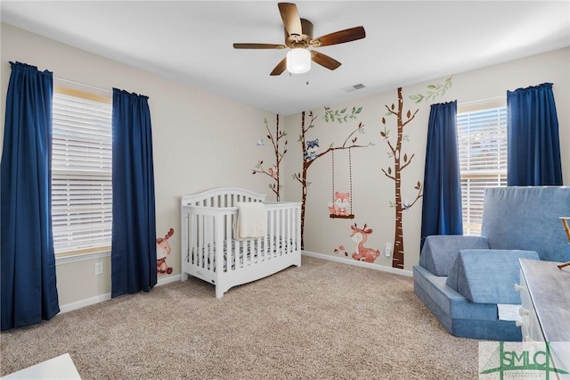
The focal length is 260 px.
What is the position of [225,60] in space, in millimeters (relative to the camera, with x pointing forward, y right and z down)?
(2533, -575, -1257)

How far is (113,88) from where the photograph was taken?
249 centimetres

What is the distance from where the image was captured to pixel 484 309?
178 centimetres

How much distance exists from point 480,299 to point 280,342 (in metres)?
1.38

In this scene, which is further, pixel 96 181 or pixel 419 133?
pixel 419 133

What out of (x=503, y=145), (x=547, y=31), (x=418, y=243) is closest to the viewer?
(x=547, y=31)

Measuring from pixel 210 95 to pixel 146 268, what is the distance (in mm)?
2196

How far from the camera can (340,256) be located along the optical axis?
12.4 feet

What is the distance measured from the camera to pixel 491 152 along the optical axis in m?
2.71

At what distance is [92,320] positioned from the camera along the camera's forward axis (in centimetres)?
209

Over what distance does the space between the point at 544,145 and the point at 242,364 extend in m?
3.01

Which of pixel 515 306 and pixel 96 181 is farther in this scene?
pixel 96 181

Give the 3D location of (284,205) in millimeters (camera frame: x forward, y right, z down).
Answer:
(3348, -6, 200)

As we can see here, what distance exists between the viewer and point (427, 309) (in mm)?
2246

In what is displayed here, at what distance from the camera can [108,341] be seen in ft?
5.94

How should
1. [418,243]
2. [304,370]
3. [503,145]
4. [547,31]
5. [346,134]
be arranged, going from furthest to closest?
[346,134], [418,243], [503,145], [547,31], [304,370]

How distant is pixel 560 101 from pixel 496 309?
1.97 m

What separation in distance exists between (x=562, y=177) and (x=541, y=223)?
67 centimetres

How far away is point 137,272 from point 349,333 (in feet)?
6.81

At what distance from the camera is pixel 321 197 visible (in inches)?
158

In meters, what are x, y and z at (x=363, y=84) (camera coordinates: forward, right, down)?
(3.12, 0.94, -1.26)

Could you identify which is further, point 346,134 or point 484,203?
point 346,134

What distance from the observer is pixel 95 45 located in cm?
227
